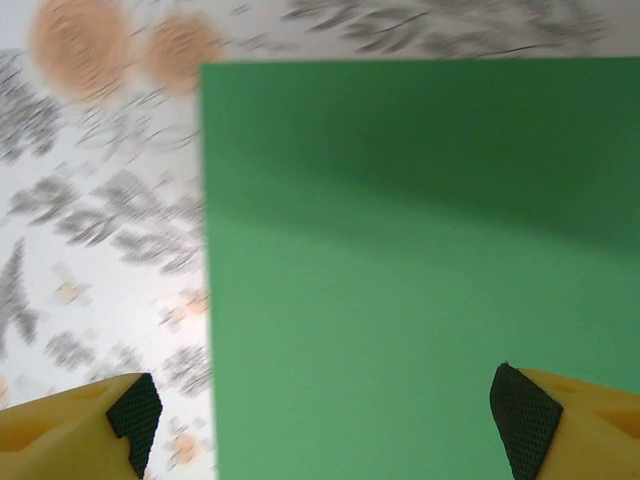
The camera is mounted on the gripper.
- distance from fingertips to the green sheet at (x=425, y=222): 3 inches
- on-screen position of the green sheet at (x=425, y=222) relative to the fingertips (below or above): above
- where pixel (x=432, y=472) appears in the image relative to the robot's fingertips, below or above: below
